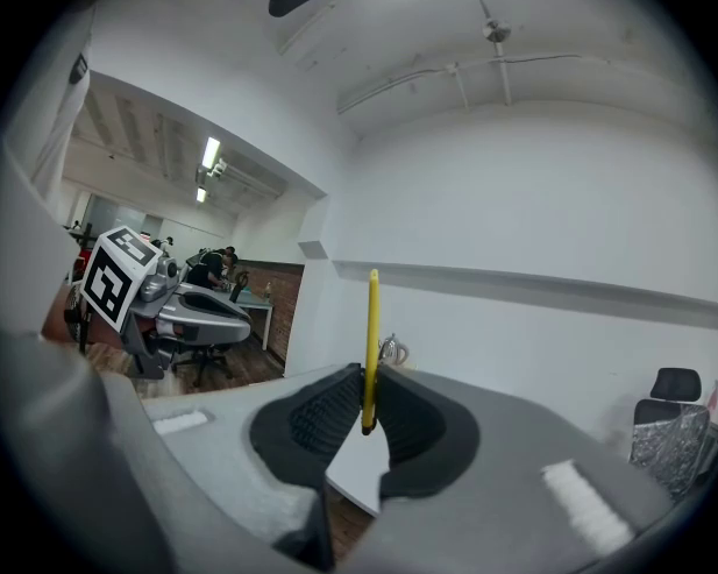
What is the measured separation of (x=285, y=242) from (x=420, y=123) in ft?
6.70

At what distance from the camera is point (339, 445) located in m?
0.08

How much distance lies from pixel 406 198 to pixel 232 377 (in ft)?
7.32

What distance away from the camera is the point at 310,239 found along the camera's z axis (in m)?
1.50

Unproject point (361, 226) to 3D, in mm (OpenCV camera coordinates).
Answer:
(16, -481, 1358)

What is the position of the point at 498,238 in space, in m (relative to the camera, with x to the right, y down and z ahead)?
(0.722, -0.251, 0.747)

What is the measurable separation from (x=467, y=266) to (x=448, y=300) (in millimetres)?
257

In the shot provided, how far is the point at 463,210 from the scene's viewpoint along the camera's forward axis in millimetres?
882

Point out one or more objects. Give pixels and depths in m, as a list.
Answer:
- yellow knife (372, 337): 0.104 m

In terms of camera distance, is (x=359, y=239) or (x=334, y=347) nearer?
(x=359, y=239)

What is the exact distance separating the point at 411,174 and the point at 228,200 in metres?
4.99

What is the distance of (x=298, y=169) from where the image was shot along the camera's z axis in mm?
1236

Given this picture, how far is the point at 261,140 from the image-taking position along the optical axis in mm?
960

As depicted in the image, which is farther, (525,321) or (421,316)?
(421,316)

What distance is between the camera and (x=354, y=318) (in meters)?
1.44

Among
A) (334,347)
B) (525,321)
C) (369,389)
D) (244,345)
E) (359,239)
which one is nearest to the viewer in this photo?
(369,389)

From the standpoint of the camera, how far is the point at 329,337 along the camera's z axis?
1573mm

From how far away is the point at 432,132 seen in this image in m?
1.07
